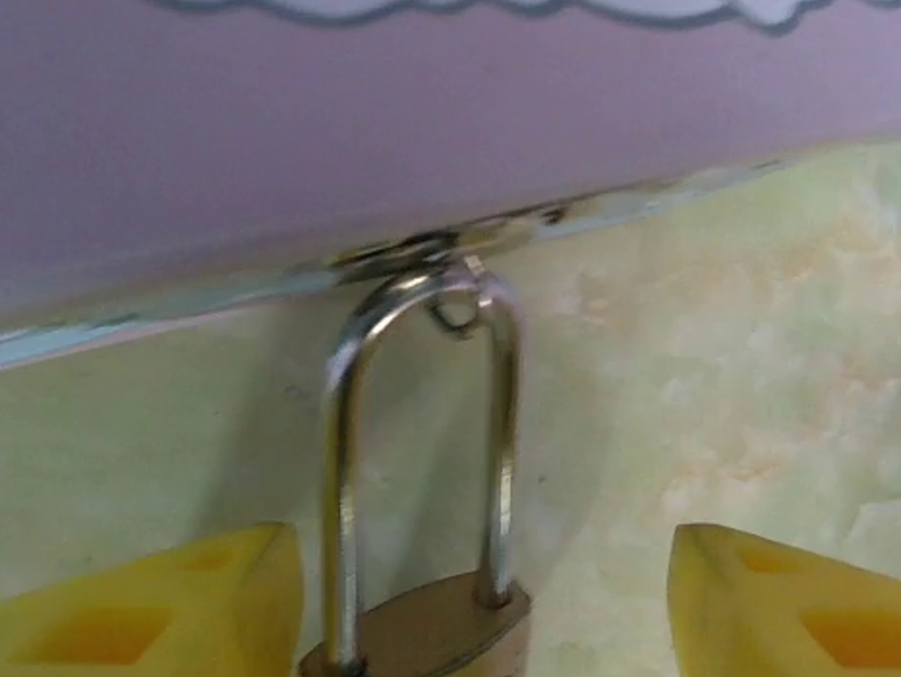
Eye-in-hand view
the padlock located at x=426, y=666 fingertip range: 2 centimeters.
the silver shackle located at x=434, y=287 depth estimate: 9 centimeters.
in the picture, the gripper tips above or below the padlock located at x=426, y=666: Above.
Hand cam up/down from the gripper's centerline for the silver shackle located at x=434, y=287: Up.
